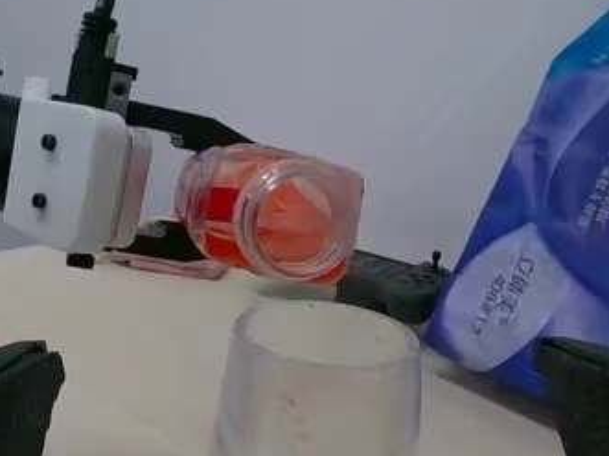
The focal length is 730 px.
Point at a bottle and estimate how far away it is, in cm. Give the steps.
Position in the image: (271, 212)
Edges: (252, 271), (282, 151)
Apparent size = √((282 - 252)² + (271 - 151)²) = 124 px
True size ≈ 4.2 cm
Depth = focal length · true size / apparent size = 730 · 4.2 / 124 = 24.7 cm
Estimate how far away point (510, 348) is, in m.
0.541
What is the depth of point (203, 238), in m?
0.264
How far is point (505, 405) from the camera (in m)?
0.567
